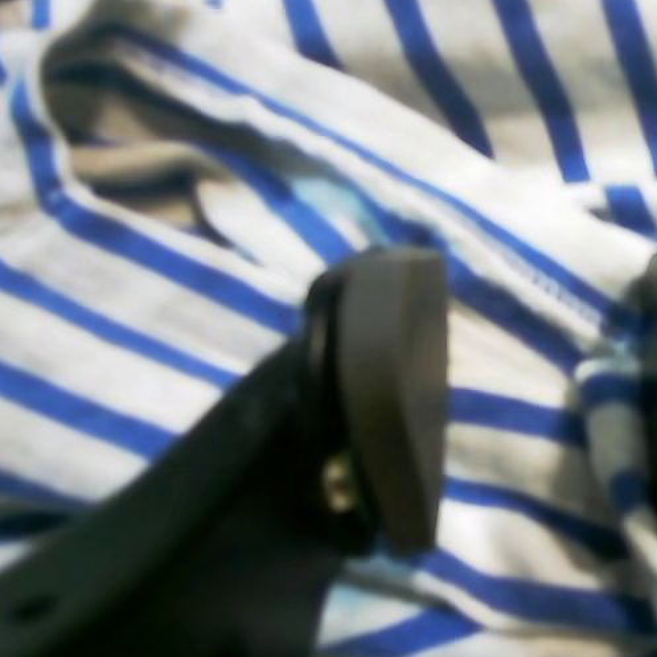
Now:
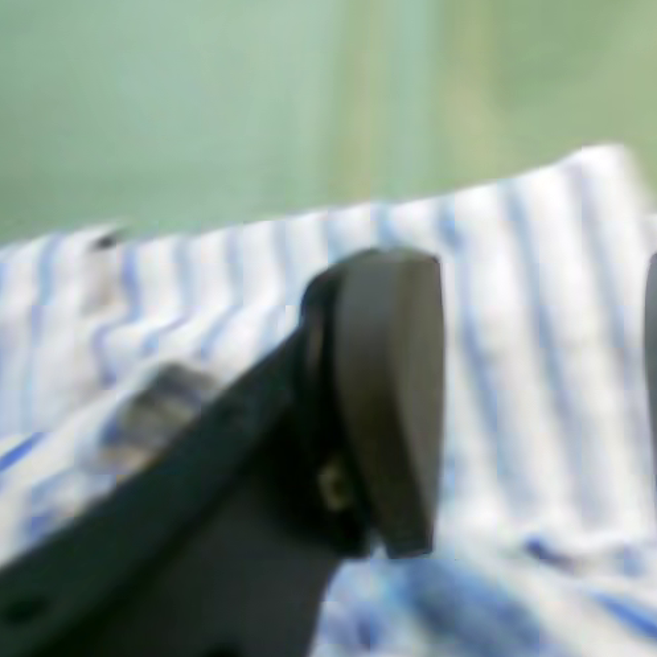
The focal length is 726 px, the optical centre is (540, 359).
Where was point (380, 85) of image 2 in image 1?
out of view
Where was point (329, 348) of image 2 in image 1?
on the gripper
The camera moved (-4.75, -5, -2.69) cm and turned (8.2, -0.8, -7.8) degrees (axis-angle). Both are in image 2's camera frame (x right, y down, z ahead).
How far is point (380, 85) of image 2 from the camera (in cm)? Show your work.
In image 1: out of view, so can't triangulate
Depth ≈ 26.3 cm
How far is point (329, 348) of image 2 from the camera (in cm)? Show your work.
In image 1: it moves with the camera, so can't triangulate
Depth ≈ 8.6 cm
